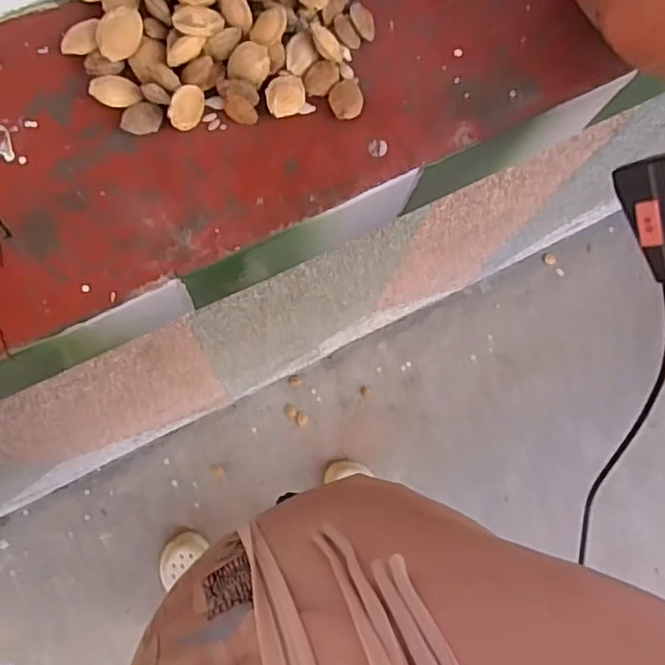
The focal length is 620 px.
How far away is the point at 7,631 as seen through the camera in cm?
113.0

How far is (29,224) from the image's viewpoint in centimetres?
32.6

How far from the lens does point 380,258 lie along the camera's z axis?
2.483 ft

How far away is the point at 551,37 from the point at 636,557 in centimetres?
114.6

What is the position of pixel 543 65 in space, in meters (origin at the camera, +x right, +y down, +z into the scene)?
(0.125, -0.158, 0.379)

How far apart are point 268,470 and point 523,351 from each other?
0.594 metres

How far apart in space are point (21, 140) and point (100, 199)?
5.4cm

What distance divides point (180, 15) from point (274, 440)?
100.1 cm

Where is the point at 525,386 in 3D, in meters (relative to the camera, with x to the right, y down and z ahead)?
(0.410, 0.118, 1.323)

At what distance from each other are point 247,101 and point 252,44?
1.10 inches

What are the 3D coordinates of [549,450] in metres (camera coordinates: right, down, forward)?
(0.457, 0.250, 1.307)

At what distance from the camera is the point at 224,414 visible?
4.045 ft

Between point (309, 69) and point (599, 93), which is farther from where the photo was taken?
point (599, 93)

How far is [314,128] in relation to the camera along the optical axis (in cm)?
35.2

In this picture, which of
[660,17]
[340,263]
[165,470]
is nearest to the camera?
[660,17]

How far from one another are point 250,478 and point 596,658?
1.085 metres

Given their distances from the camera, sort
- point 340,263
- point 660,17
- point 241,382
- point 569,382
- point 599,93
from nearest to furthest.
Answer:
point 660,17
point 599,93
point 340,263
point 241,382
point 569,382

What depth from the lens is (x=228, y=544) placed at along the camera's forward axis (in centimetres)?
34.4

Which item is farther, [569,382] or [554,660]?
[569,382]

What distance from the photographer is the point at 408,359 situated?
1.302 metres

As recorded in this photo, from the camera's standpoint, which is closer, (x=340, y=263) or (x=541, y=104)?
(x=541, y=104)

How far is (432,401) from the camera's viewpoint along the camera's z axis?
1288mm

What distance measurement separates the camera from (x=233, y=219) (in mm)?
338
